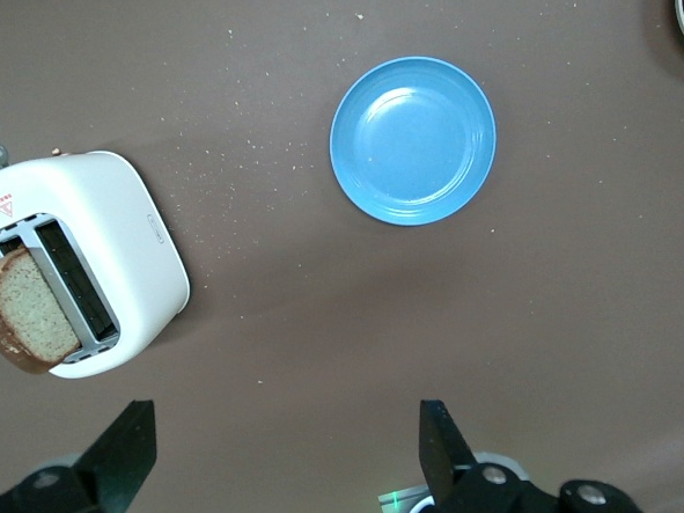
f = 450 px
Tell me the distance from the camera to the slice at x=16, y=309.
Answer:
0.388 m
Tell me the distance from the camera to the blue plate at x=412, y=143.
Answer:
0.550 m
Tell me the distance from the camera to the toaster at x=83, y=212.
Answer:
0.425 m
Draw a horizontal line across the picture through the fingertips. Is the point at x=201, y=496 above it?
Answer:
no
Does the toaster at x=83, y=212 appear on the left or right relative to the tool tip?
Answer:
left
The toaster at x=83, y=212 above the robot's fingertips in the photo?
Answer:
yes
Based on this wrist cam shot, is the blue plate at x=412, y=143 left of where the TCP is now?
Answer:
no
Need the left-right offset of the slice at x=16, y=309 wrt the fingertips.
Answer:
left by 0.253 m
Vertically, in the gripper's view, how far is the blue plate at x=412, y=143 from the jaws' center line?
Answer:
up by 0.147 m
